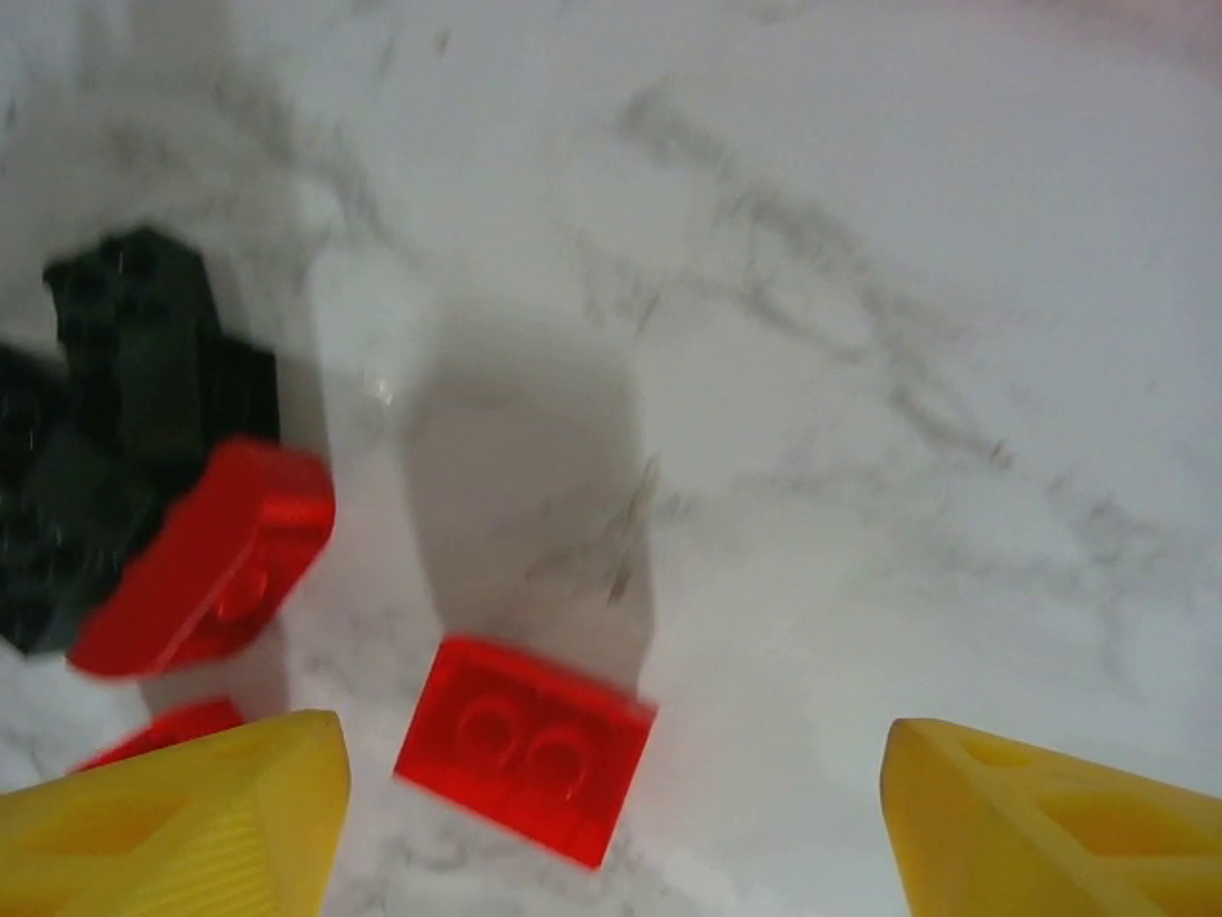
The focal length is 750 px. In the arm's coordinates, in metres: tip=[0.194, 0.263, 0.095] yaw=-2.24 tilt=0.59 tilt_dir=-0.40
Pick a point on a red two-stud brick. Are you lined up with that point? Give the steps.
Red two-stud brick: pixel (526, 749)
Spot straight below the gripper: (680, 669)
Offset right in the picture ≈ -0.029 m
Offset up in the picture ≈ -0.014 m
Picture right, in the arm's axes = (cos(yaw), sin(yaw)) = (cos(-2.24), sin(-2.24)) = (-0.620, -0.784)
Picture up, in the arm's axes = (-sin(yaw), cos(yaw)) = (0.784, -0.620)
Move = offset right × picture right + offset up × picture up = -0.029 × (-0.620, -0.784) + (-0.014) × (0.784, -0.620) = (0.007, 0.031) m
Goal = tip + move = (0.194, 0.263) + (0.007, 0.031) = (0.201, 0.294) m
Length of the move = √(0.007² + 0.031²) = 0.032 m
Lined up (within 0.02 m)? 0.032 ≥ 0.02, so no
